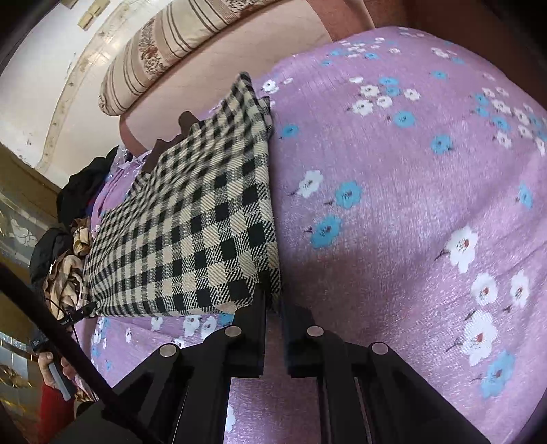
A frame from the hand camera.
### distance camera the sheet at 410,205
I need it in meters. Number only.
0.111

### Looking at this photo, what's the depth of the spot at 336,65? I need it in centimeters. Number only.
23.3

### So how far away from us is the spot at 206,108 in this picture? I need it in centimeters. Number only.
46.7

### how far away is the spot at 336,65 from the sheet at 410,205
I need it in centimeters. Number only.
27.2

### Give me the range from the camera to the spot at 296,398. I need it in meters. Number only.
0.096

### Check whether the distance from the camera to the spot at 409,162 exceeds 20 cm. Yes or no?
no

